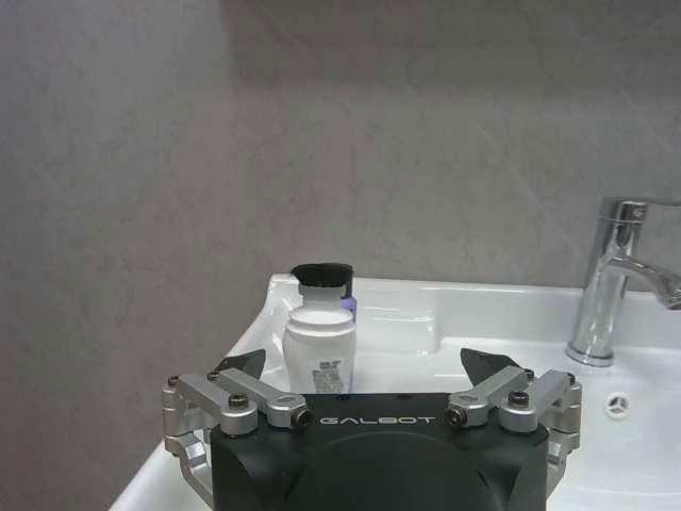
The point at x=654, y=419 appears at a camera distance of 428 millimetres.
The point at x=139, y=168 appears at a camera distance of 529 millimetres.
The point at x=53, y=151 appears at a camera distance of 527 millimetres.
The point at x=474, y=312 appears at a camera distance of 515 millimetres.
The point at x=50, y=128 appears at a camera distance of 522 millimetres.
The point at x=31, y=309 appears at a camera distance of 572 millimetres.
